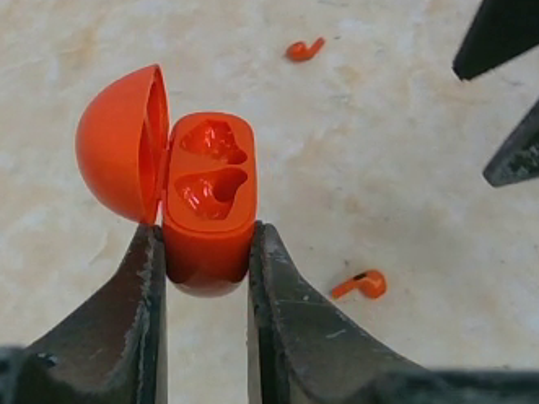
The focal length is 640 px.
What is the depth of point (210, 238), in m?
0.126
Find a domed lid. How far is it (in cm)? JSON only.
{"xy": [124, 126], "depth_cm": 13.0}
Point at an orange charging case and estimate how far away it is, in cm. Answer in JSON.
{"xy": [192, 173], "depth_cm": 13.9}
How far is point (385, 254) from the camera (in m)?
0.385
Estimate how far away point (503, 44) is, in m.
0.283
